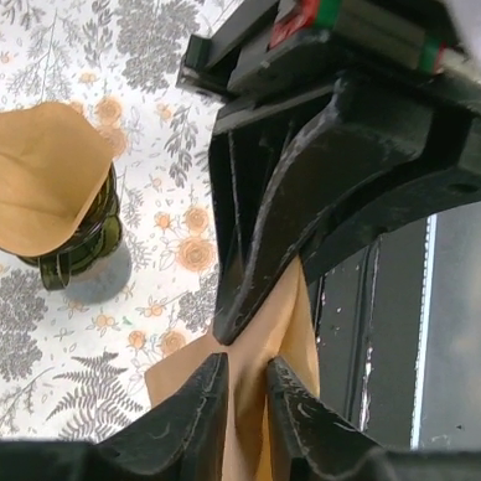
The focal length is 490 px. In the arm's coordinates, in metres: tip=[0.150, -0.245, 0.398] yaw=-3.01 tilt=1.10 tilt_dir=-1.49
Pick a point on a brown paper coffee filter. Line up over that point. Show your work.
Brown paper coffee filter: pixel (29, 170)
Spot straight below the gripper: (213, 401)
Error right in the picture ≈ -0.149 m
Error up in the picture ≈ 0.165 m
Picture right, in the arm's axes = (cos(yaw), sin(yaw)) = (cos(-3.01), sin(-3.01)) = (-0.991, -0.131)
Picture up, in the arm's axes = (-sin(yaw), cos(yaw)) = (0.131, -0.991)
Move = error right * picture right + error up * picture up = -0.149 * (-0.991, -0.131) + 0.165 * (0.131, -0.991) = (0.169, -0.144) m
Goal = tip + move = (0.150, -0.245) + (0.169, -0.144) = (0.319, -0.389) m
Distance to move = sqrt(0.169^2 + (-0.144)^2) = 0.222 m
Lined up already (within 0.02 m)? 0.222 >= 0.02, so no
